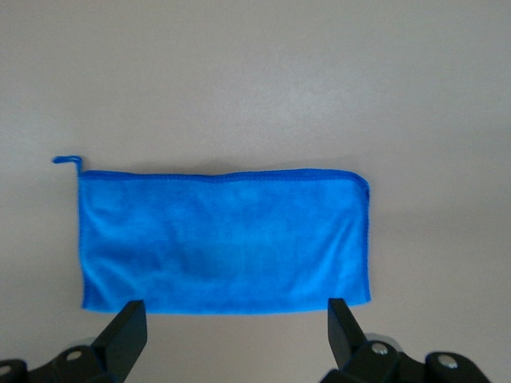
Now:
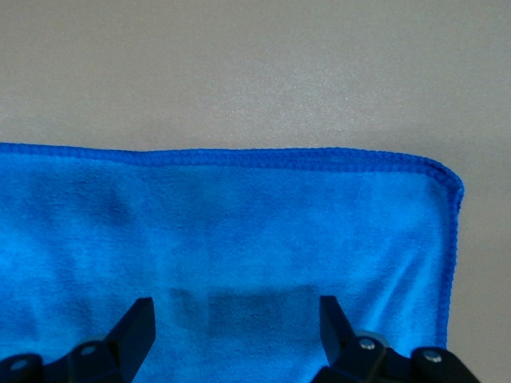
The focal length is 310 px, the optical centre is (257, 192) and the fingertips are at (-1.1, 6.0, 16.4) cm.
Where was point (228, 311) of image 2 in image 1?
[255, 253]
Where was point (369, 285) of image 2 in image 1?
[326, 237]
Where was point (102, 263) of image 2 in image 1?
[191, 232]
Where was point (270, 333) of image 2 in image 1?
[277, 264]
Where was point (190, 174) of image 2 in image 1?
[234, 185]
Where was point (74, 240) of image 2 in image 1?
[176, 221]
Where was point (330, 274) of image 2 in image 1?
[306, 232]
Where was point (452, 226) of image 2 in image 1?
[366, 205]
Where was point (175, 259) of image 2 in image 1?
[228, 228]
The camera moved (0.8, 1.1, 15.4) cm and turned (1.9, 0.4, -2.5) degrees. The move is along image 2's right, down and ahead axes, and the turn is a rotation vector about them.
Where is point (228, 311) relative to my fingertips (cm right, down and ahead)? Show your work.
Match in image 1: (255, 253)
Lens distortion: small
Without the rotation = (255, 253) rotated by (-1.9, -0.4, 2.5) degrees = (250, 264)
Shift in y = 264 - 311 = -47 px
Pixels from centre = 264 - 192 = 72 px
Depth = (focal length * move down - pixels from centre * move ahead) / shift = (310 * 1.1 - 72 * 15.4) / (-47) = (341 - 1108.8) / (-47) = -767.8 / (-47) = 16.3 cm
Right of the camera = (x - centre x) * depth / focal length = (228 - 257) * 16.3 / 310 = -1.5 cm
Down from the camera = (y - centre y) * depth / focal length = (311 - 192) * 16.3 / 310 = 6.3 cm
Offset = (right, down, depth) - fingertips = (-1.5, 6.3, 16.3) - (-1.1, 6.0, 16.4) = (-0.4, 0.3, -0.1) cm
Is that point where the fingertips would close? yes
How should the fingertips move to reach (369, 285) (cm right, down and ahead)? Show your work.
Match in image 1: (326, 237)
Lens distortion: small
Without the rotation = (326, 237) rotated by (-1.9, -0.4, 2.5) degrees = (322, 250)
Shift in x = 322 - 369 = -47 px
Pixels from centre = 322 - 257 = 65 px
Depth = (focal length * move right - pixels from centre * move ahead) / shift = (310 * 0.8 - 65 * 15.4) / (-47) = (248 - 1001) / (-47) = -753 / (-47) = 16.0 cm
Right of the camera = (x - centre x) * depth / focal length = (369 - 257) * 16.0 / 310 = 5.8 cm
Down from the camera = (y - centre y) * depth / focal length = (285 - 192) * 16.0 / 310 = 4.8 cm
Offset = (right, down, depth) - fingertips = (5.8, 4.8, 16.0) - (-1.1, 6.0, 16.4) = (6.9, -1.2, -0.4) cm
Is that point where the fingertips would close? no
